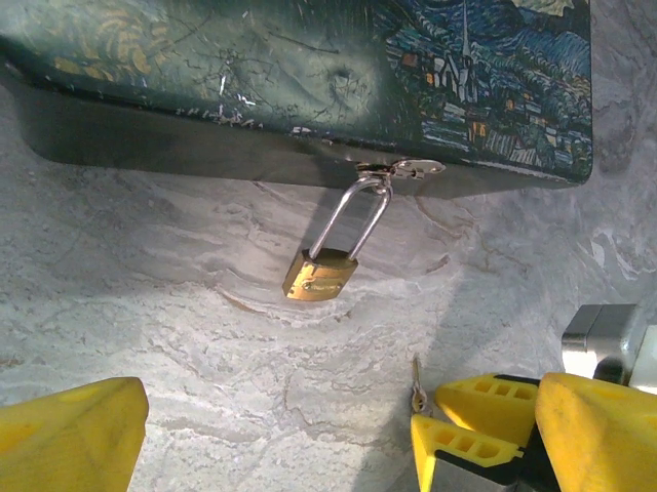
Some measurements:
Is the padlock at <320, 278> or the Starry Night box at <309, 72> the nearer one?
Answer: The Starry Night box.
Quick one: depth of pixel <260, 452>? Roughly is fine. Write numbers in words.
Answer: Nineteen centimetres.
Determine the additional camera distance of pixel <492, 282> over pixel <420, 418>. Roughly is fine. Write numbers in words.
Answer: Seven centimetres.
For pixel <62, 376> and pixel <237, 123>, which is farther from the camera?
Answer: Pixel <62, 376>.
Depth estimate for pixel <133, 98>, please. Roughly is fine. Write numbers in words.
Answer: Nine centimetres.
How far from the Starry Night box at <309, 72> is the padlock at <320, 278>? Roughly is fine. Write numbers in words.
Answer: Ten centimetres.
Work out how far pixel <133, 98> is from pixel <492, 282>. Roughly is fine. Write numbers in words.
Answer: Twenty-seven centimetres.
How much distance separates the camera from pixel <131, 87>? Roughly is fine. Write numbers in words.
Answer: Nine centimetres.
